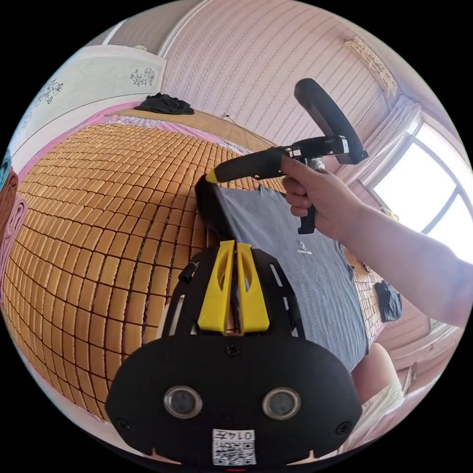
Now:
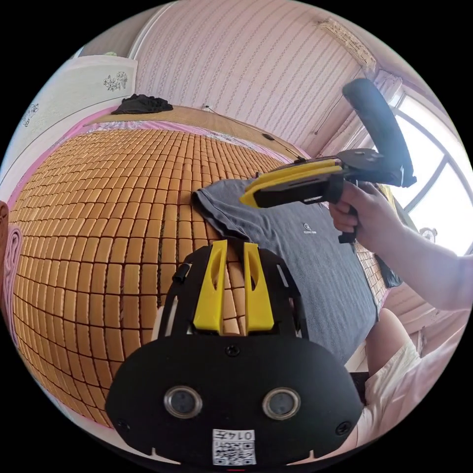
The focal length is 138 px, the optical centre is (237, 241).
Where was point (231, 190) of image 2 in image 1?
[229, 201]
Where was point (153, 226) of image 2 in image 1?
[140, 225]
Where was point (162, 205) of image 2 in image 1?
[155, 206]
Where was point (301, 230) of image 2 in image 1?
[295, 248]
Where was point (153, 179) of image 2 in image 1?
[154, 179]
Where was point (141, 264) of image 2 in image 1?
[121, 258]
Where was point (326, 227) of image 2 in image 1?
[324, 250]
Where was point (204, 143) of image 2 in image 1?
[214, 151]
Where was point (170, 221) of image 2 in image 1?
[158, 223]
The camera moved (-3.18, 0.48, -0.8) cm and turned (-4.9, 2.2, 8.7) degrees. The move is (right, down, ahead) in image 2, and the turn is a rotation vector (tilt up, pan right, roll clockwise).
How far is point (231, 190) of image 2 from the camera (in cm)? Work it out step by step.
Match in image 1: (229, 201)
Lens distortion: small
Corrected for the turn = (229, 201) rotated by (4.9, -2.2, -8.7) degrees = (216, 190)
Disparity in x = 216 - 231 = -15 px
Pixels from centre = 216 - 237 = -21 px
Depth = (focal length * move right - pixels from centre * move ahead) / disparity = (138 * (-3.18) - (-21) * (-0.8)) / (-15) = (-438.84 - 16.8) / (-15) = -455.64 / (-15) = 30.4 cm
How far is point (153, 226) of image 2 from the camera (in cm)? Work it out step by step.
Match in image 1: (140, 225)
Lens distortion: too large to triangulate
Depth ~ 17.6 cm
